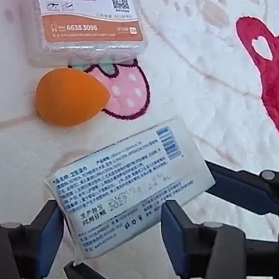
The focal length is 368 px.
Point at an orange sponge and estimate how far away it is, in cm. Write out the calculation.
Pixel: (70, 97)
Opposite edges: (44, 121), (90, 75)
Span in pixels = √((90 - 44)² + (121 - 75)²) = 65 px
Physical span ≈ 4.4 cm
Distance = focal length × physical span / span in pixels = 368 × 4.4 / 65 = 24.9 cm
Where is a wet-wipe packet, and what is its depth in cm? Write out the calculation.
Pixel: (129, 184)
Opposite edges: (109, 145), (150, 228)
Span in pixels = √((150 - 109)² + (228 - 145)²) = 93 px
Physical span ≈ 4.0 cm
Distance = focal length × physical span / span in pixels = 368 × 4.0 / 93 = 15.8 cm
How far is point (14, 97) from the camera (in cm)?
24.3
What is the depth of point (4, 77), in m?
0.24
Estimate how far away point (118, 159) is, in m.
0.16
